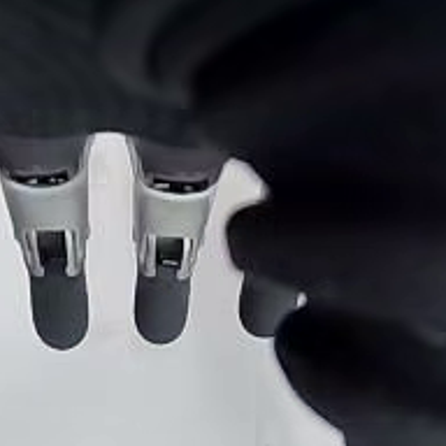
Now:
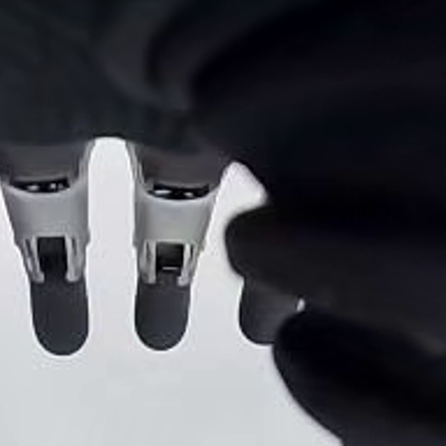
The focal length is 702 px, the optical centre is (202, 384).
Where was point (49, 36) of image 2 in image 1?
on the gripper
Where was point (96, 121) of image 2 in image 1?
on the gripper
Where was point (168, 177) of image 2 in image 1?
on the gripper
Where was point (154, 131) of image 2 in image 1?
on the gripper
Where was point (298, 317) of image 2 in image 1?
on the gripper
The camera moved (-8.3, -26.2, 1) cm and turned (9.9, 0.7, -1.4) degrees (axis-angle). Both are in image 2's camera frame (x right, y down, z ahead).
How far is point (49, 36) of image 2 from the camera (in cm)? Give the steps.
Match in image 1: it moves with the camera, so can't triangulate
Estimated depth ≈ 5.6 cm
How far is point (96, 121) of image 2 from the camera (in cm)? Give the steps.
Match in image 1: it moves with the camera, so can't triangulate
Estimated depth ≈ 6.8 cm
